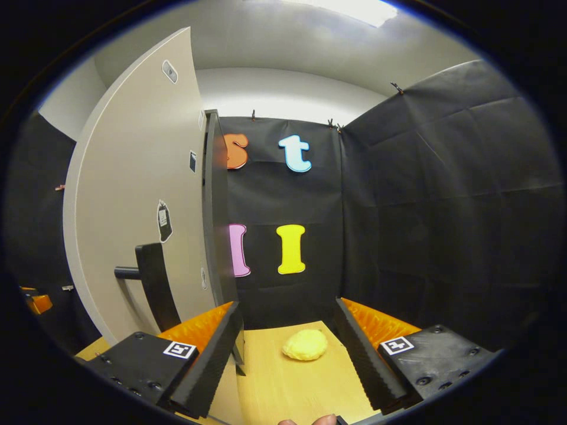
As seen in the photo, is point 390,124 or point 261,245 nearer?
point 390,124

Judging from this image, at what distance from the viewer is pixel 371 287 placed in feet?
2.669

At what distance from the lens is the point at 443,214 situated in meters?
0.481

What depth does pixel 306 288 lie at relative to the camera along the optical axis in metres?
1.013

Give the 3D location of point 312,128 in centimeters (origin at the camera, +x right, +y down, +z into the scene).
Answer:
(18.3, -61.3, 110.1)

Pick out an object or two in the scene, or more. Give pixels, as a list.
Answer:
- table (283, 383)
- dark handle (150, 283)

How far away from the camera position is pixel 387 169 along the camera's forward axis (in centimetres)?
73.9

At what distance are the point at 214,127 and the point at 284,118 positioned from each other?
88.0 centimetres

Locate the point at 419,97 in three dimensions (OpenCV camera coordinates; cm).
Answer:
(54.6, -53.5, 47.4)

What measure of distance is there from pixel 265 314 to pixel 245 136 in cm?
116.3

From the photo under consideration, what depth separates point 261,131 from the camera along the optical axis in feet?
3.310

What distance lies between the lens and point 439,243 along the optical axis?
1.609 ft

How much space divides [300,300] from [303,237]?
43.1 cm

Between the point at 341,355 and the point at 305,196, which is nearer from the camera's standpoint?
the point at 341,355

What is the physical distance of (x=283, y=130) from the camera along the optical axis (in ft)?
3.439

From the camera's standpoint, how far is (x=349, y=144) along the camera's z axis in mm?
997

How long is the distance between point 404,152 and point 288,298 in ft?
3.380

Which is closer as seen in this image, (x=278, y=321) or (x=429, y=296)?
(x=429, y=296)
